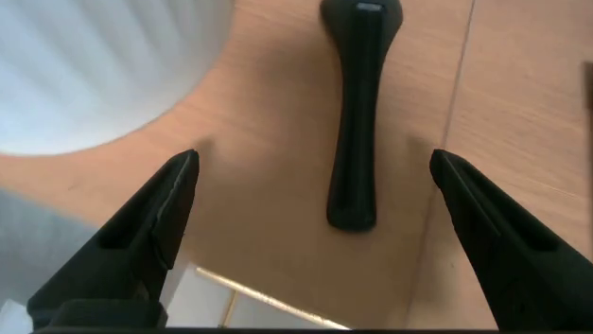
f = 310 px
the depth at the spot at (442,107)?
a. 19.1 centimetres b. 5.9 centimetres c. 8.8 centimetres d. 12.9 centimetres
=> a
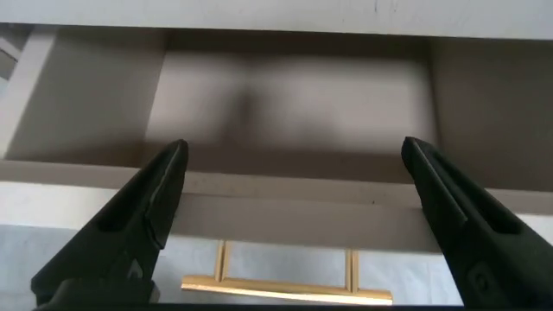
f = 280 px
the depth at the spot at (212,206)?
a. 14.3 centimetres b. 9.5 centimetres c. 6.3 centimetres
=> a
